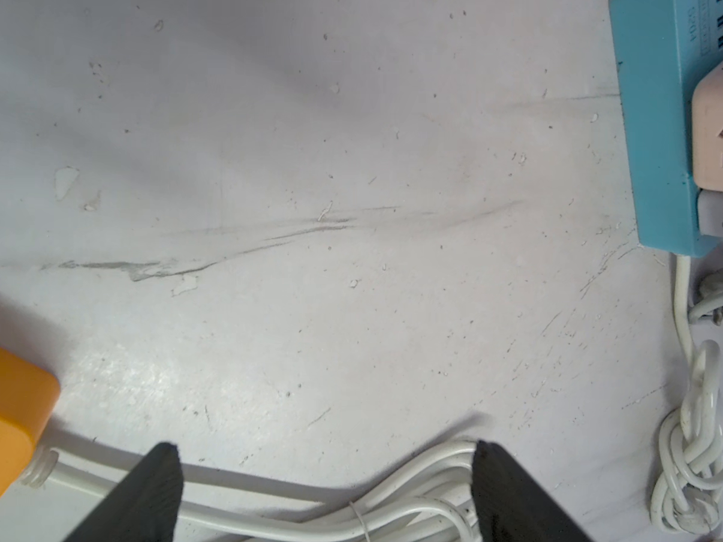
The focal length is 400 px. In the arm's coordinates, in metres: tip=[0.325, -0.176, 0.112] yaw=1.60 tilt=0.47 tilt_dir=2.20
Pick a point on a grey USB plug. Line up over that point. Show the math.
Grey USB plug: pixel (720, 210)
Spot straight below the gripper: (255, 316)
Gap right in the picture ≈ 0.246 m
Gap up in the picture ≈ 0.036 m
Picture right, in the arm's axes = (cos(yaw), sin(yaw)) = (cos(1.60), sin(1.60)) = (-0.029, 1.000)
Picture up, in the arm's axes = (-sin(yaw), cos(yaw)) = (-1.000, -0.029)
Move = gap right · picture right + gap up · picture up = 0.246 · (-0.029, 1.000) + 0.036 · (-1.000, -0.029) = (-0.043, 0.245) m
Target = tip + move = (0.325, -0.176) + (-0.043, 0.245) = (0.282, 0.069) m
Length of the move = √((-0.043)² + 0.245²) = 0.249 m
Already lined up (within 0.02 m)? 0.249 ≥ 0.02, so no
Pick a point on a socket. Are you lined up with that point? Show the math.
Socket: pixel (651, 100)
Spot straight below the gripper: (255, 316)
Gap right in the picture ≈ 0.214 m
Gap up in the picture ≈ 0.091 m
Picture right, in the arm's axes = (cos(yaw), sin(yaw)) = (cos(1.60), sin(1.60)) = (-0.029, 1.000)
Picture up, in the arm's axes = (-sin(yaw), cos(yaw)) = (-1.000, -0.029)
Move = gap right · picture right + gap up · picture up = 0.214 · (-0.029, 1.000) + 0.091 · (-1.000, -0.029) = (-0.097, 0.211) m
Target = tip + move = (0.325, -0.176) + (-0.097, 0.211) = (0.228, 0.035) m
Length of the move = √((-0.097)² + 0.211²) = 0.232 m
Lined up (within 0.02 m)? 0.232 ≥ 0.02, so no
